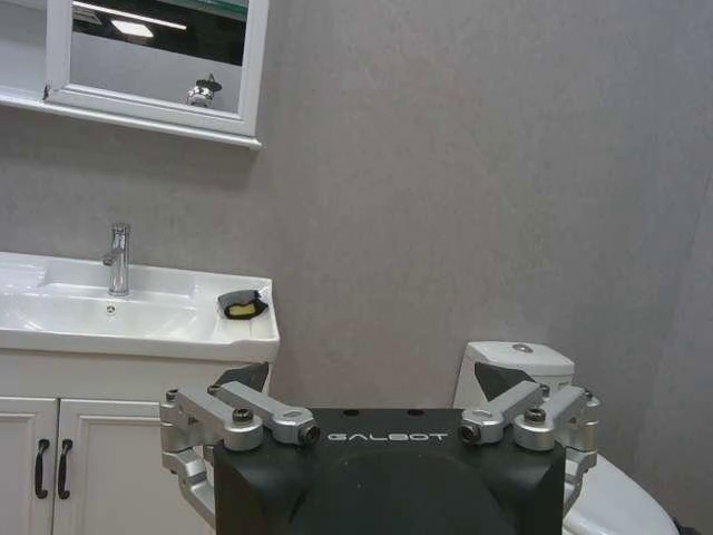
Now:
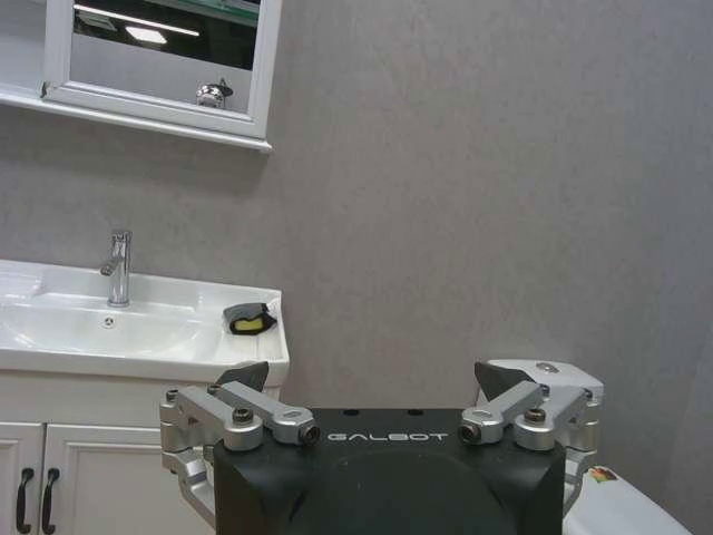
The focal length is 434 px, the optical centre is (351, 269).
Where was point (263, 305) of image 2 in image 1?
[255, 292]
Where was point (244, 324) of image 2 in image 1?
[237, 310]
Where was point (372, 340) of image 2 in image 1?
[358, 324]
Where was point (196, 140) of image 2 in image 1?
[189, 138]
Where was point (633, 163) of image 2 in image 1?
[602, 155]
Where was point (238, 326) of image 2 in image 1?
[232, 311]
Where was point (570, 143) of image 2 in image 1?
[543, 137]
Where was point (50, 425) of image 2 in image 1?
[63, 400]
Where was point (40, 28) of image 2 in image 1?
[39, 33]
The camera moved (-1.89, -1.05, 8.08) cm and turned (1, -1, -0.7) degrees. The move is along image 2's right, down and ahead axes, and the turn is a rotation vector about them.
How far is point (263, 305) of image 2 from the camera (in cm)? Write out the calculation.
Match in image 1: (255, 292)
Lens distortion: small
Without the rotation = (255, 292) rotated by (-1, 1, 0.7) degrees = (263, 298)
Parallax in y = 298 - 305 = -7 px, too small to triangulate
Estimated depth ≈ 103.7 cm
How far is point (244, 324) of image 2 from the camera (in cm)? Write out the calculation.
Match in image 1: (237, 310)
Lens distortion: small
Without the rotation = (237, 310) rotated by (-1, 1, 0.7) degrees = (244, 316)
Parallax in y = 316 - 324 = -8 px, too small to triangulate
Estimated depth ≈ 98.5 cm
